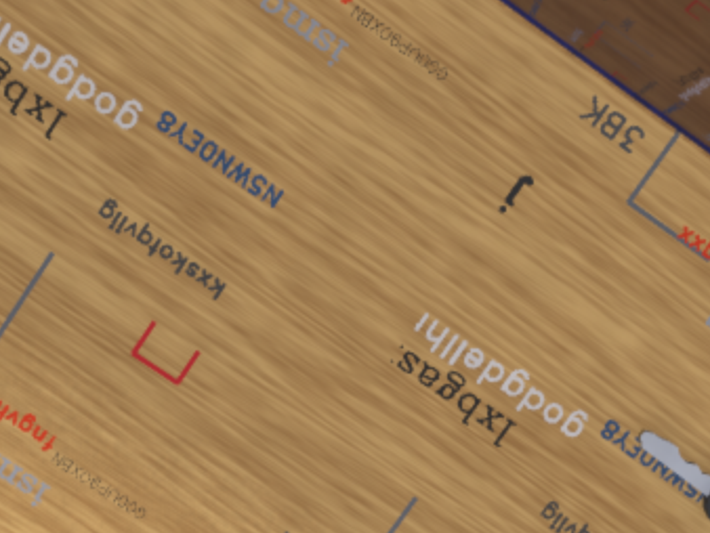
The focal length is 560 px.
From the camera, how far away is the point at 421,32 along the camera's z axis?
0.597 ft

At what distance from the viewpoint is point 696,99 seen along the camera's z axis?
76.1 centimetres

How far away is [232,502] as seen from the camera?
19.8cm

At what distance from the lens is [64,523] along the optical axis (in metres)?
0.206

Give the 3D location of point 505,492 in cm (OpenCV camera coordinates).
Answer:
(5.3, 7.8, 18.4)

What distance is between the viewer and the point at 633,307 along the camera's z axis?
0.176 meters

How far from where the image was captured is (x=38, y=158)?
20.1 cm

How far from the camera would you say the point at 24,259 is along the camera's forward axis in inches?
8.00

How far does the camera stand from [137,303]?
199 millimetres

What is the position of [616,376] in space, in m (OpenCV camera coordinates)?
(0.089, 0.038, 0.178)

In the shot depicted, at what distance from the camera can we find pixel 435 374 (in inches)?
7.32

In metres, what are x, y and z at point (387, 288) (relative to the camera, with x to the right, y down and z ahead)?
(0.012, 0.008, 0.187)
